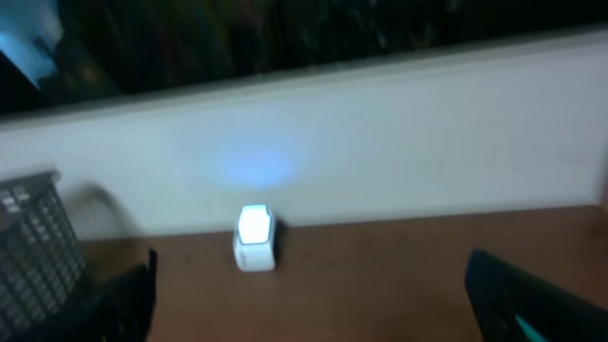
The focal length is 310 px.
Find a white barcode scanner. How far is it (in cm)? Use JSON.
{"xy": [256, 224], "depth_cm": 73.0}
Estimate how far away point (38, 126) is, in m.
0.785
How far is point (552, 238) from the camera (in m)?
0.652
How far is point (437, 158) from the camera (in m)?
0.704
